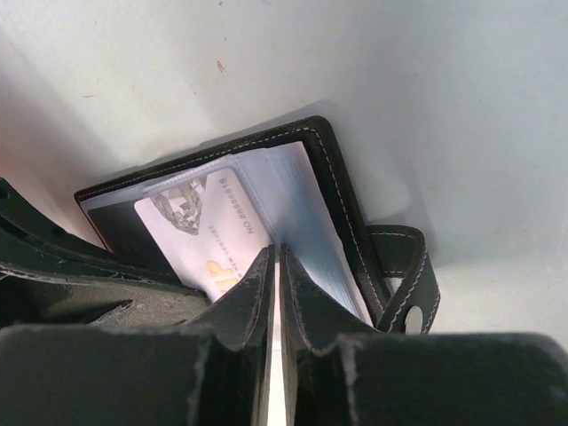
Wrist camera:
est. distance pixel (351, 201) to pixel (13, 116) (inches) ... 7.7
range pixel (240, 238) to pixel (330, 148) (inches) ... 2.2
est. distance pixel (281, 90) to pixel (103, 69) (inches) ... 3.3
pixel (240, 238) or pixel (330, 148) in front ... pixel (330, 148)
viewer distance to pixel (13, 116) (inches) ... 8.1
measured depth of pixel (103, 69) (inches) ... 6.1
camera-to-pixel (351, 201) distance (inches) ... 5.0
